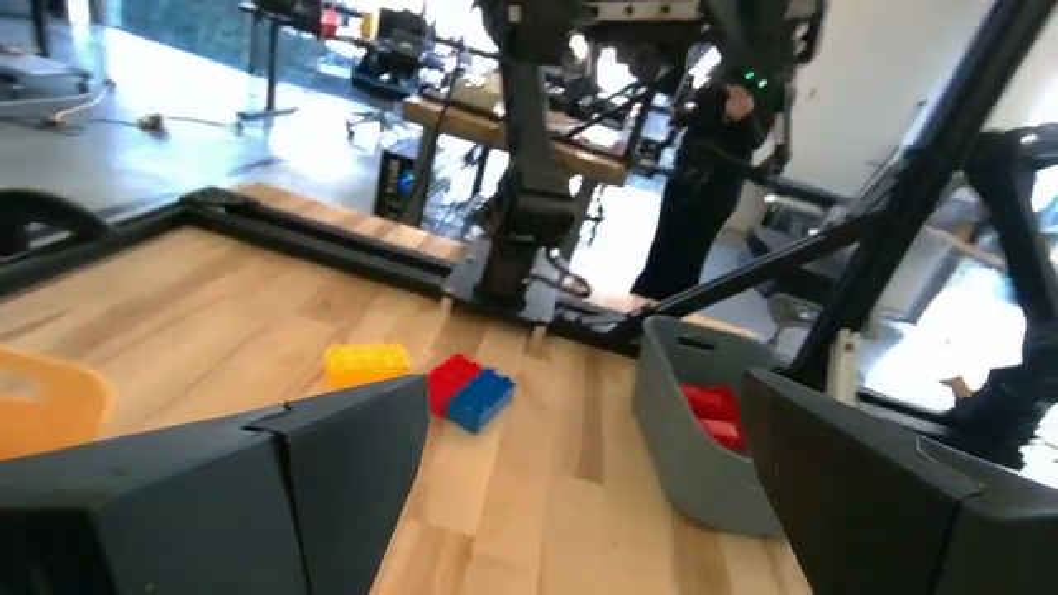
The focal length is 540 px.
What width must the gripper clear to close on the blue block seen at <486, 395>? I need it in meters. Answer in JSON.

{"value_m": 0.034}

what depth is the yellow studded block seen at <357, 364> at
I need it in meters. Answer in JSON.

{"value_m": 0.431}

